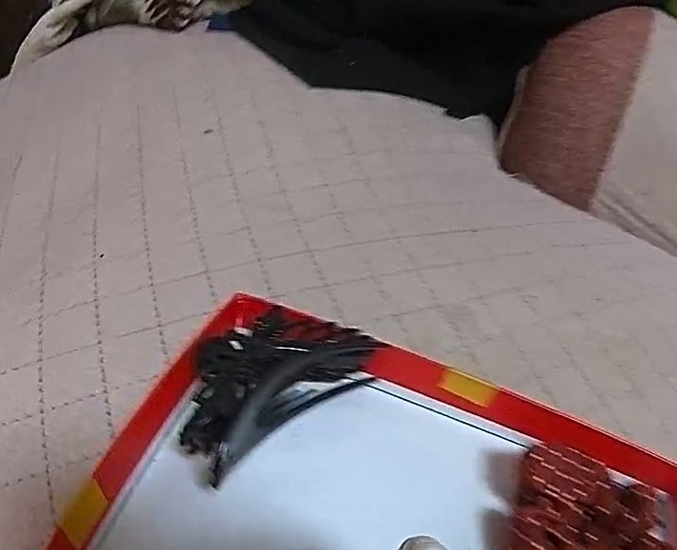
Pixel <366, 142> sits 50.5 centimeters from the camera.
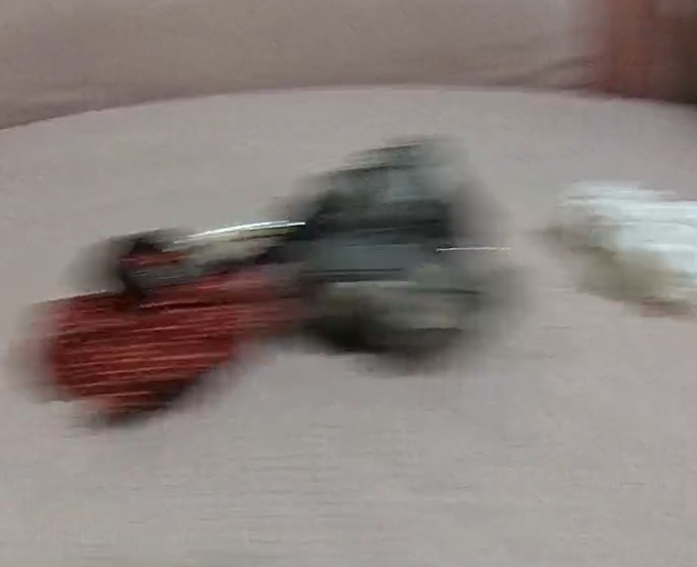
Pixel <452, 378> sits 23.8 centimeters from the camera.
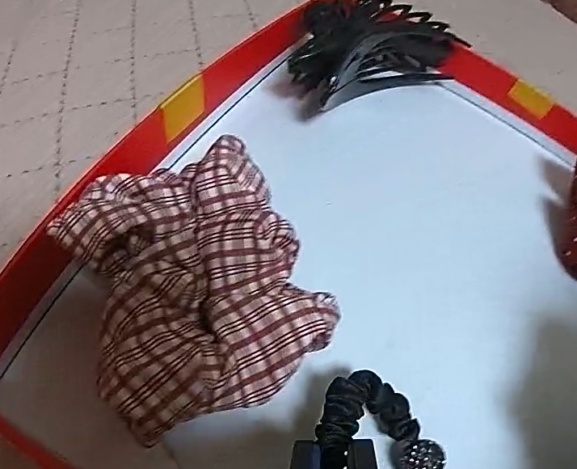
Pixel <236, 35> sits 26.4 centimeters from the camera.
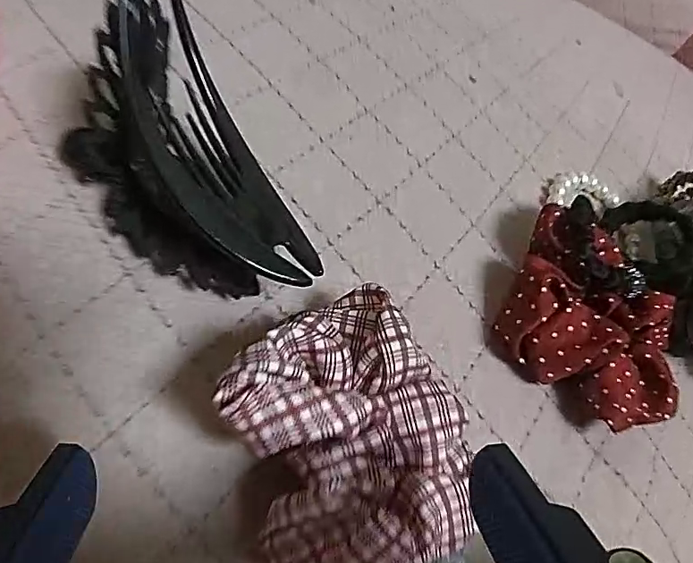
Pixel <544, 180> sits 27.3 centimeters from the camera.
